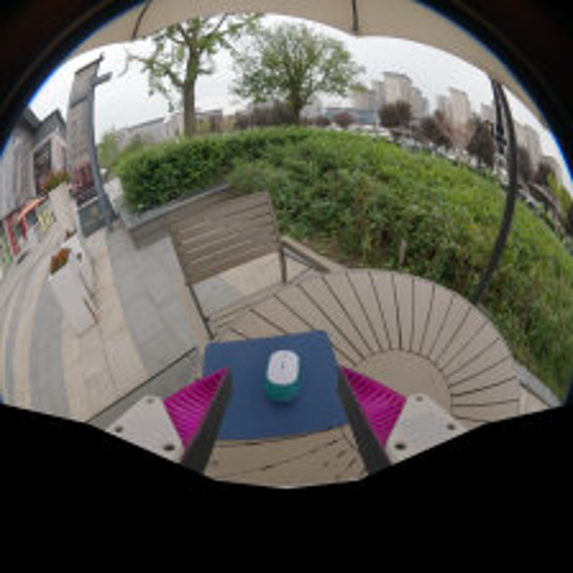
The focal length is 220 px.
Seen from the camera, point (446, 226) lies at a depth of 1.3 m.
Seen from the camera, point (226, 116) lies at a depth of 4.2 m.
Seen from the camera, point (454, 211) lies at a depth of 1.2 m.
